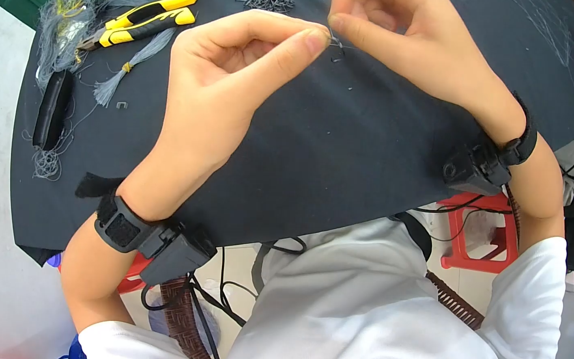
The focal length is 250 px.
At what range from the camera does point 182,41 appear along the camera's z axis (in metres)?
0.111

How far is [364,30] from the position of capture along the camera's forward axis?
11.4 centimetres

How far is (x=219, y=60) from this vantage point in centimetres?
12.4

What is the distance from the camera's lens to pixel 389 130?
0.635 ft

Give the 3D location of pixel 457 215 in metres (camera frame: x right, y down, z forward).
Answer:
(0.639, 0.148, 0.766)

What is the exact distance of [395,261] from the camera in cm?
32.5

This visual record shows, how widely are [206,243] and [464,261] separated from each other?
0.995 m

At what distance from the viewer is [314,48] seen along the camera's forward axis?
111 millimetres

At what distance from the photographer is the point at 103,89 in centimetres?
21.4

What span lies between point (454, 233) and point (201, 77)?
1.011 metres

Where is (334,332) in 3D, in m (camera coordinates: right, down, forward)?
(0.046, 0.143, 0.195)

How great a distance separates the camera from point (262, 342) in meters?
0.204

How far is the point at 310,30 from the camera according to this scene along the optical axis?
4.21 inches

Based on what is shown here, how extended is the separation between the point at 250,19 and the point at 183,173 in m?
0.092

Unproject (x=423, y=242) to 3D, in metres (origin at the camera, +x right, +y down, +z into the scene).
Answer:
(0.231, 0.110, 0.363)

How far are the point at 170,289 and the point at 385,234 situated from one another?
306mm

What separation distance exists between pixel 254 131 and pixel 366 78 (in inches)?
4.31

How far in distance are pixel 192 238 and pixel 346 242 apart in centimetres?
21.9
